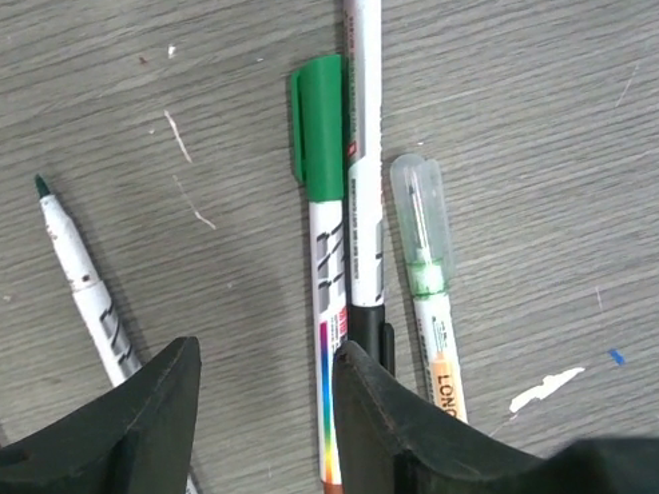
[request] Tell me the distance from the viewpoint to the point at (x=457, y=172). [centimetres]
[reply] 19.0 cm
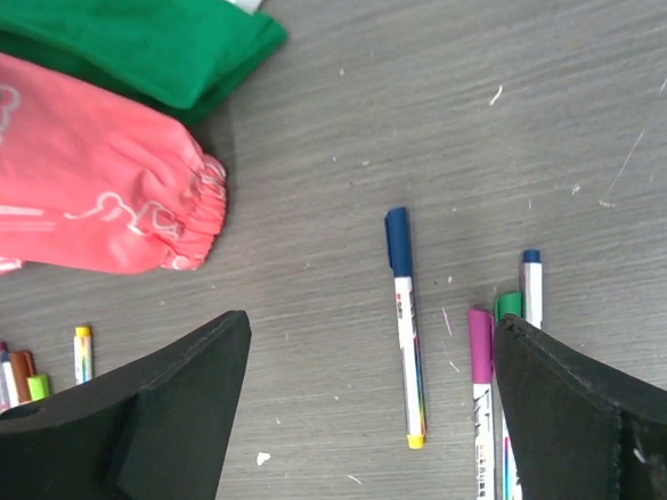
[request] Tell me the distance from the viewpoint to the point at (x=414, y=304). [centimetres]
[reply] 29.3 cm
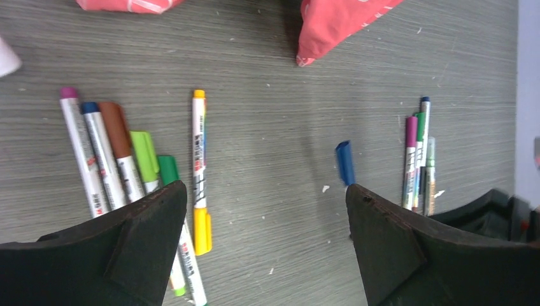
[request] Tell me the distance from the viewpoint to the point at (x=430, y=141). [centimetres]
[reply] 39.7 cm
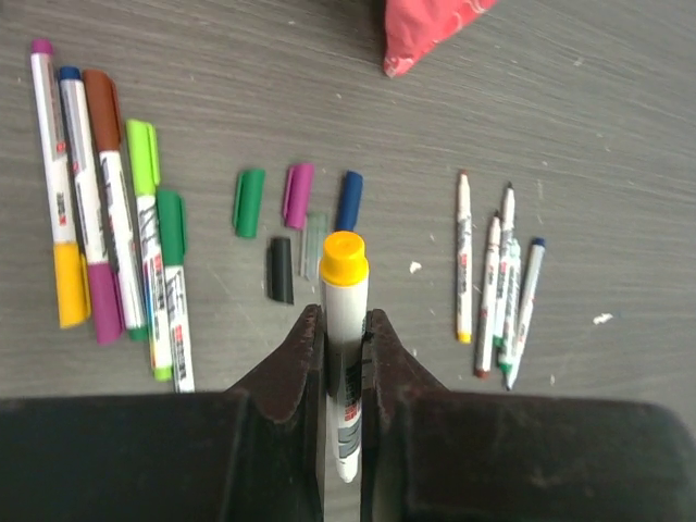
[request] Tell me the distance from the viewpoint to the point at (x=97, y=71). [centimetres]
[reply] 23.7 cm
